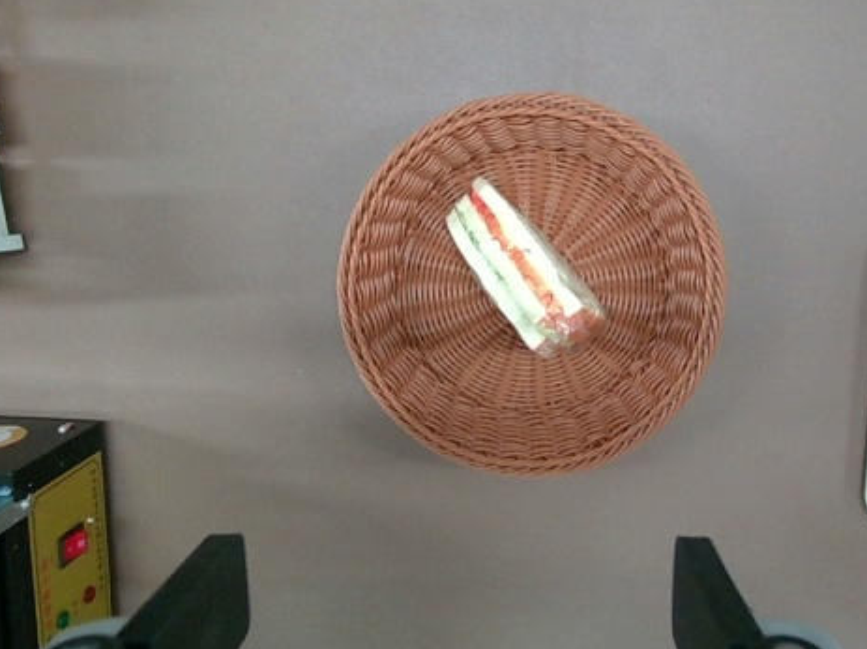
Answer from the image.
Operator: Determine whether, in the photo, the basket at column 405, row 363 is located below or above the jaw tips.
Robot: In the photo, the basket at column 405, row 363 is above the jaw tips.
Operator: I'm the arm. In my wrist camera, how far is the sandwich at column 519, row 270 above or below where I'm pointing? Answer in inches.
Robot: Shift 1.0 inches up to line up.
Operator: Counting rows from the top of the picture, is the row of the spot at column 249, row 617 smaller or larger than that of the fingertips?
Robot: The row number is larger for the spot at column 249, row 617.
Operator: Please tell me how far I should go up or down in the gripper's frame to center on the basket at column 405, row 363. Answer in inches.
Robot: It's 2.3 inches down.
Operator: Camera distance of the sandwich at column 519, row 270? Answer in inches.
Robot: About 19.7 inches from the camera.
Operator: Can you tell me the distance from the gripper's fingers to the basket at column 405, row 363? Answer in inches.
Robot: I estimate 17.2 inches.
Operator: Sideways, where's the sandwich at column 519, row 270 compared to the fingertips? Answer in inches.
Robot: My estimate is 0.5 inches right.
